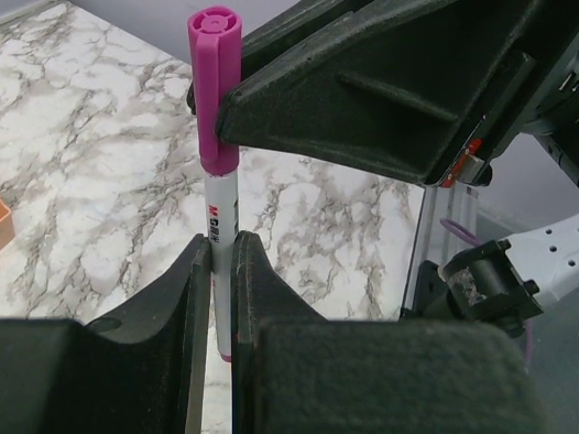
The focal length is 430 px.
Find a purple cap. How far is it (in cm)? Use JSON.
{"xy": [215, 26], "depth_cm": 10.0}
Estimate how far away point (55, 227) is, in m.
0.47
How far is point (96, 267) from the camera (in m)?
0.46
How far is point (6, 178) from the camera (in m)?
0.49
